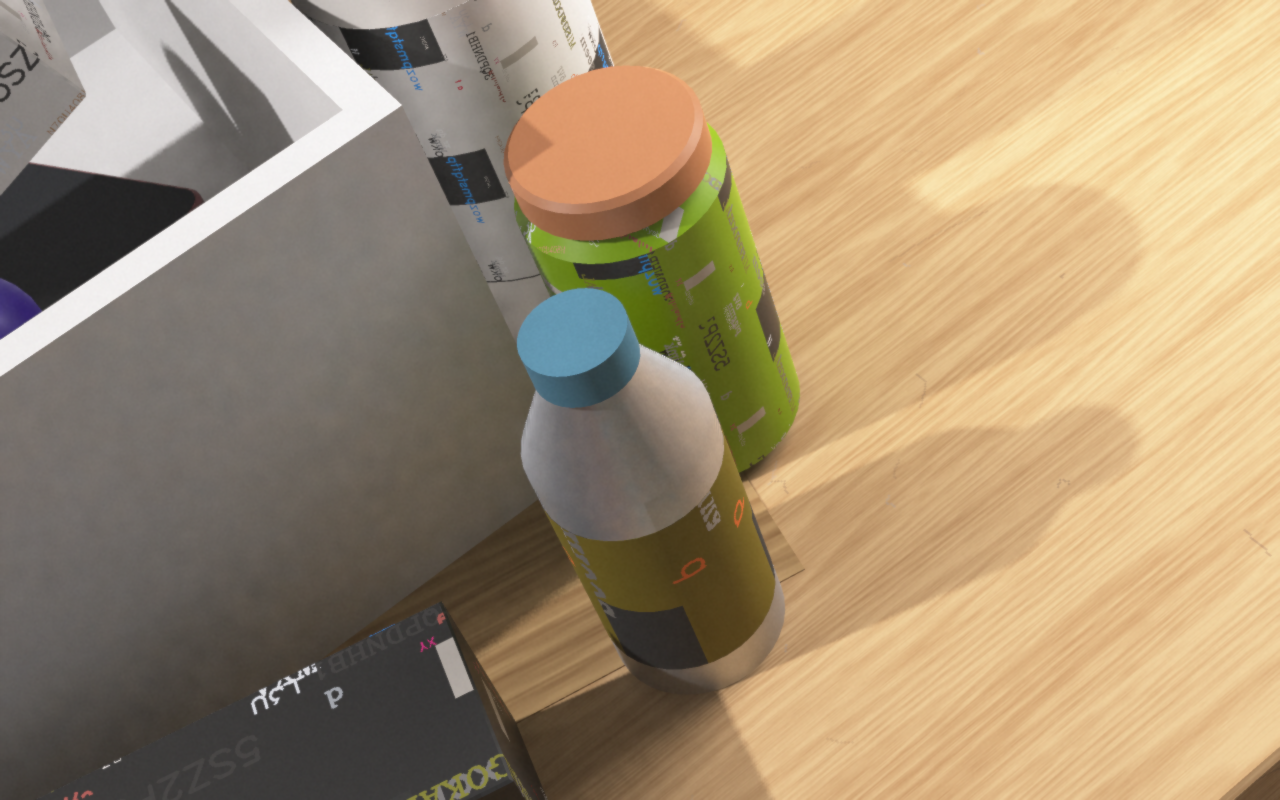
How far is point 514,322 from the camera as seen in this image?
700mm

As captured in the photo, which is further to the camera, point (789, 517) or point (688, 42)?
point (688, 42)

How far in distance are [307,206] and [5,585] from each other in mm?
137

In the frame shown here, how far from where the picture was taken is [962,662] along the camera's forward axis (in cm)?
59.2

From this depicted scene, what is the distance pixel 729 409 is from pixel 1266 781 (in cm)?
19.2

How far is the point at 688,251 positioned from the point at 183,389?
14.8 centimetres

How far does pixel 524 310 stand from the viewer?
694 mm

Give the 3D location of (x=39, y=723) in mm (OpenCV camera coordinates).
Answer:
(-179, 97, 598)

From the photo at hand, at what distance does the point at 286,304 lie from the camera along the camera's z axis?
564mm

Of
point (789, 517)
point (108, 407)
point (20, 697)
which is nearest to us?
point (108, 407)

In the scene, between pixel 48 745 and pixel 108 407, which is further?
pixel 48 745

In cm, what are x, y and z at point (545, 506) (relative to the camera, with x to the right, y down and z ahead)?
(-2.6, 2.9, 55.3)

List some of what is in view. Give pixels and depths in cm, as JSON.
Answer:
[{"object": "jar", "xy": [656, 237], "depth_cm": 56.9}]

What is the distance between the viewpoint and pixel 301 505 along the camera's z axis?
0.611 metres

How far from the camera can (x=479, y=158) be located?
638 millimetres

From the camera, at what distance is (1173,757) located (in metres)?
0.556

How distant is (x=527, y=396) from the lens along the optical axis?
642 millimetres
